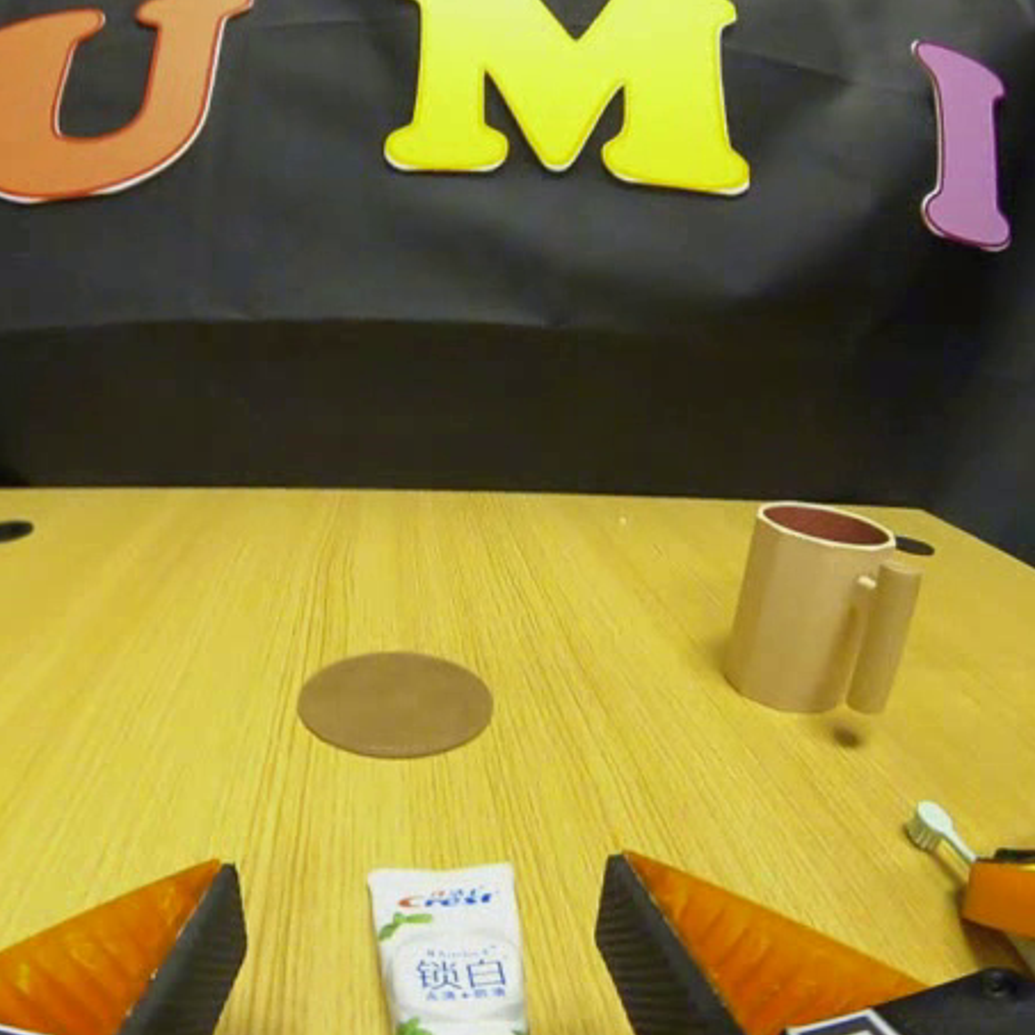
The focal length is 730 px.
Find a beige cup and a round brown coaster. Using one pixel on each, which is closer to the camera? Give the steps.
Beige cup: pixel (832, 581), depth ≈ 29.4 cm
Round brown coaster: pixel (396, 702), depth ≈ 33.6 cm
Compare the depths: 29.4 < 33.6
Closer: beige cup
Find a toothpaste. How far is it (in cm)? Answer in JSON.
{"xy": [446, 924], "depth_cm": 19.4}
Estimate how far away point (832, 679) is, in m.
0.316
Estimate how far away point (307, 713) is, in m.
0.322
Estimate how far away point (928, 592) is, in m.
0.481
